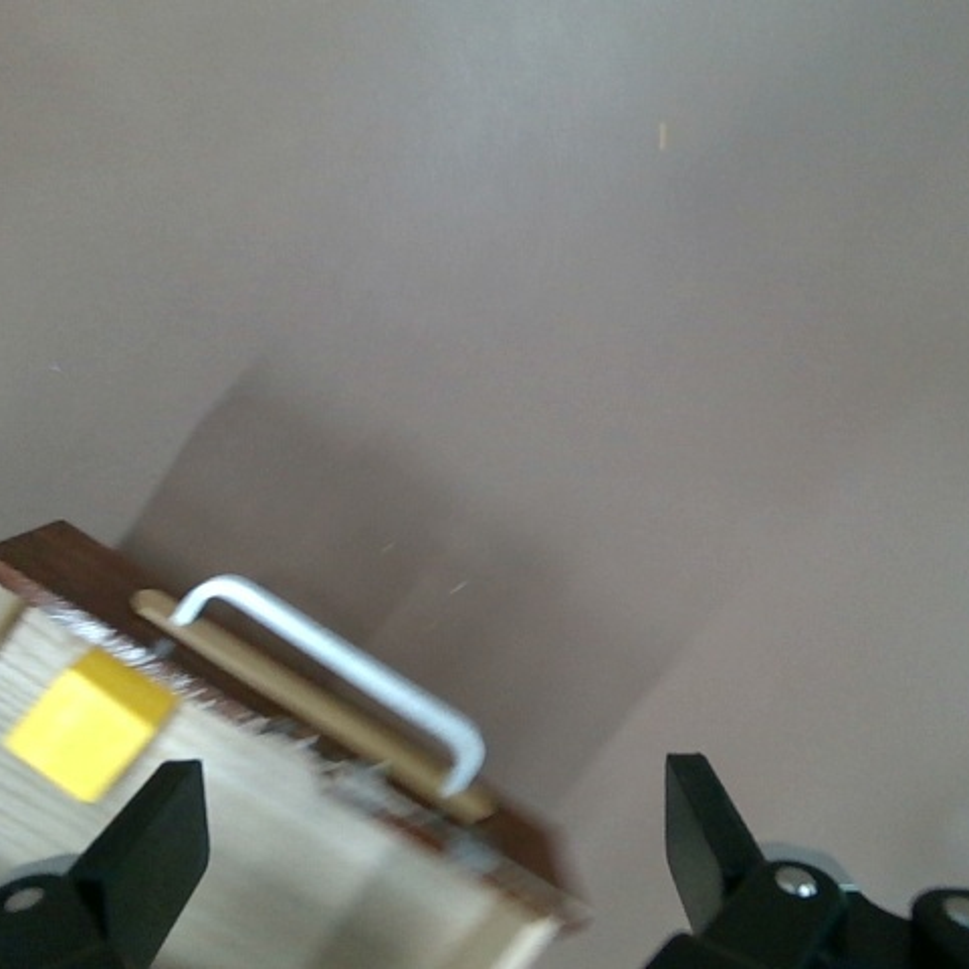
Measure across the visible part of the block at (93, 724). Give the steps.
True size ≈ 5.2 cm
Endpoints: (49, 686), (134, 760)
Apparent size = sqrt((134 - 49)^2 + (760 - 686)^2) = 113 px
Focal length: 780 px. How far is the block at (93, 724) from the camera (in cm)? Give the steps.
Depth = focal length * true size / apparent size = 780 * 5.2 / 113 = 35.9 cm
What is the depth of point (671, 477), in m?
0.515
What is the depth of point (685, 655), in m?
0.539
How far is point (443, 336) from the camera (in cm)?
49.0
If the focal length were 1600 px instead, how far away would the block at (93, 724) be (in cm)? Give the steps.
Depth = focal length * true size / apparent size = 1600 * 5.2 / 113 = 73.6 cm
